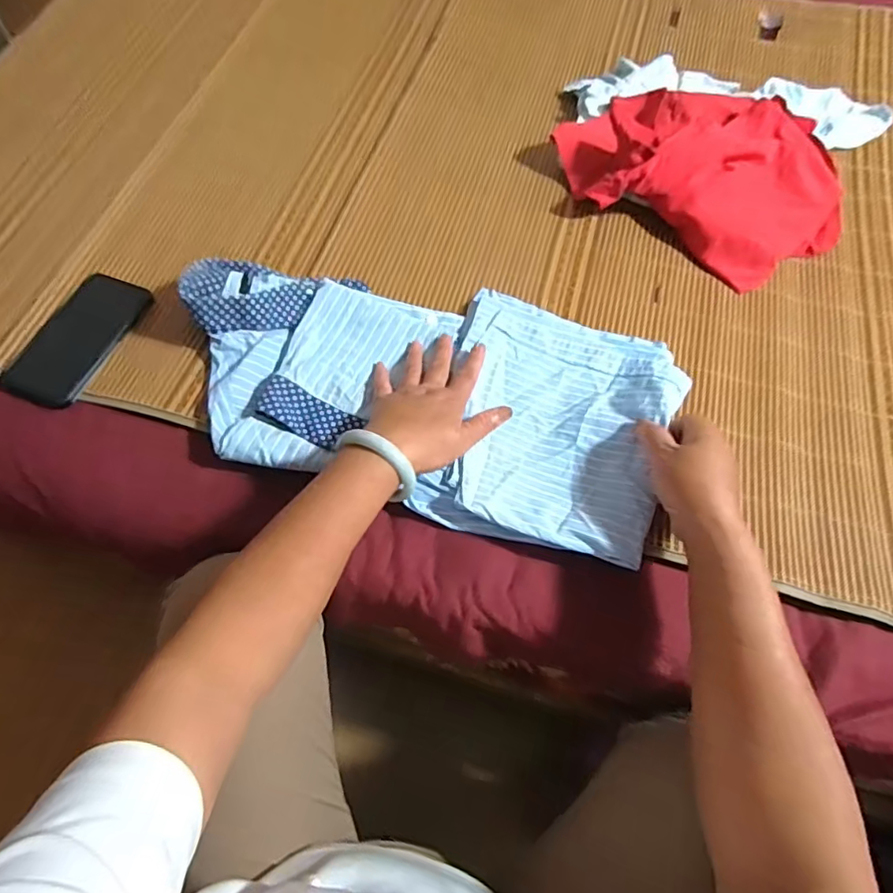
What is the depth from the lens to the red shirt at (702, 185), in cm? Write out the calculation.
Edges: (607, 108), (837, 242)
Real span across the view ≈ 32.1 cm
Span in the image = sqrt((837 - 607)^2 + (242 - 108)^2) = 266 px
Focal length ≈ 550 px
Distance from the camera = focal length * real span / span in the image = 550 * 32.1 / 266 = 66.4 cm
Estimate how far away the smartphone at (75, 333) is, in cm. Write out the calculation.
Edges: (129, 282), (27, 401)
Real span across the view ≈ 16.2 cm
Span in the image = sqrt((129 - 27)^2 + (401 - 282)^2) = 157 px
Distance from the camera = focal length * real span / span in the image = 550 * 16.2 / 157 = 56.8 cm
